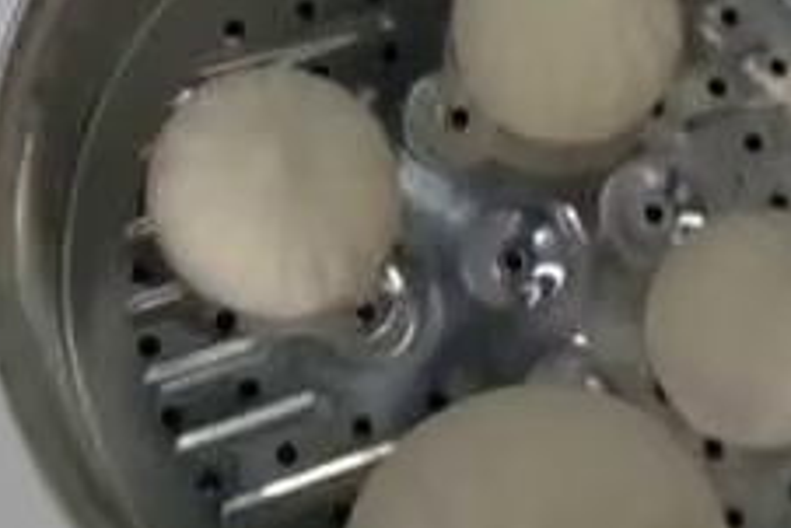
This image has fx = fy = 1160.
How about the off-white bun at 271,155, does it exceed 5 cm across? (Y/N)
Y

